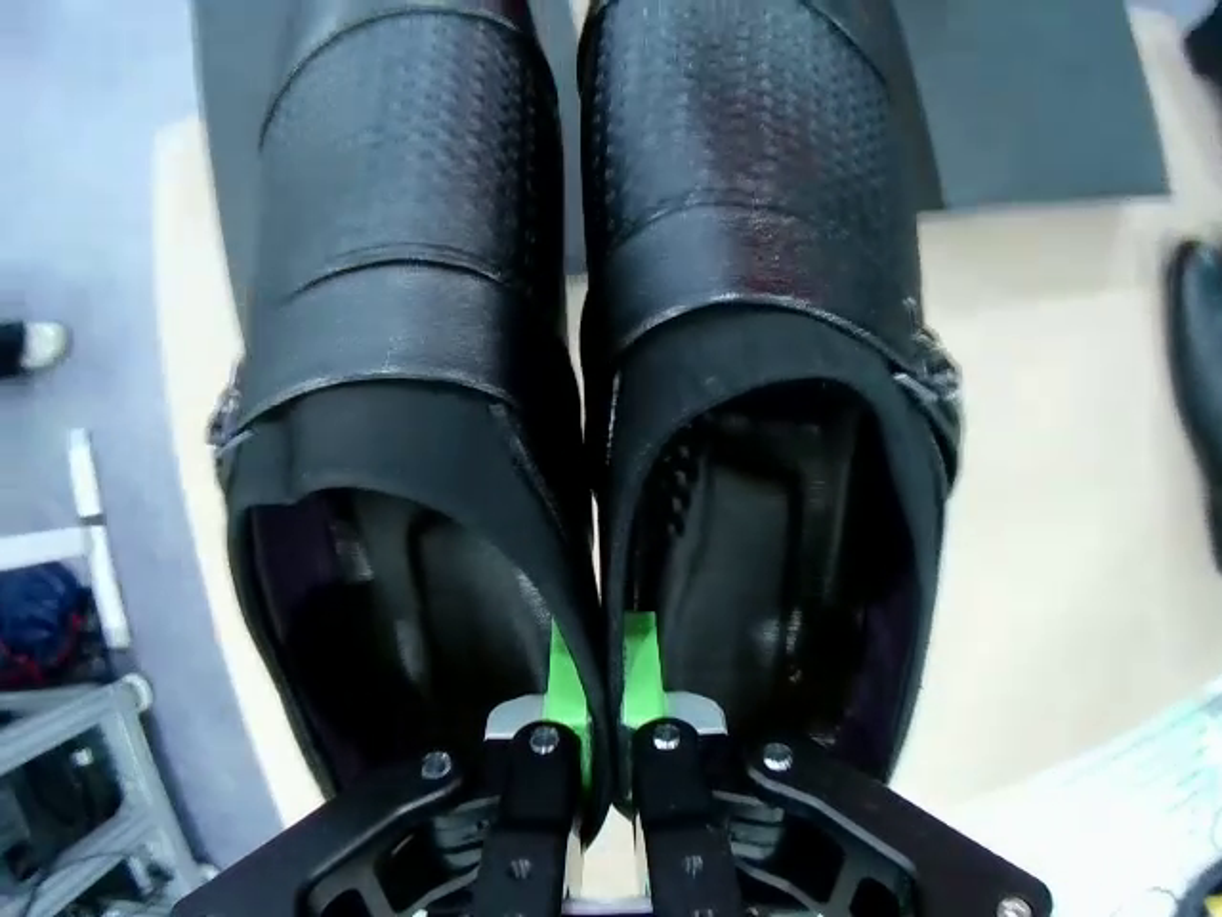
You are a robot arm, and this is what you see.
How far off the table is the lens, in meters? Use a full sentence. The camera is 0.40 meters above the table.
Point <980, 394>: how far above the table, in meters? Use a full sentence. Relative to the table, the height of point <980, 394> is 0.00 meters.
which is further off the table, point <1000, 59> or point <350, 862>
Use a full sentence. The one that's higher is point <350, 862>.
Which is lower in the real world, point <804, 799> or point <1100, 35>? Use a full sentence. Of point <804, 799> and point <1100, 35>, point <1100, 35> is lower.
